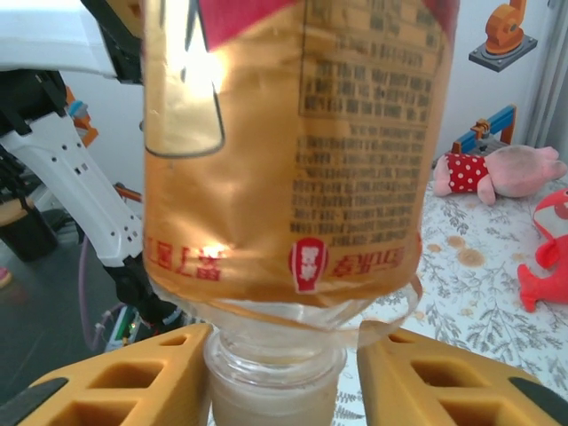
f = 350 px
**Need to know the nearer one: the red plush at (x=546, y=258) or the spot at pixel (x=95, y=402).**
The spot at pixel (x=95, y=402).

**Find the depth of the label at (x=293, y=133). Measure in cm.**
5.2 centimeters.

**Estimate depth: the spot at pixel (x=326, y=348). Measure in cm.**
7.3 centimeters.

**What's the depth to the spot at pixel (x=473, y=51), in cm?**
65.8 centimeters.

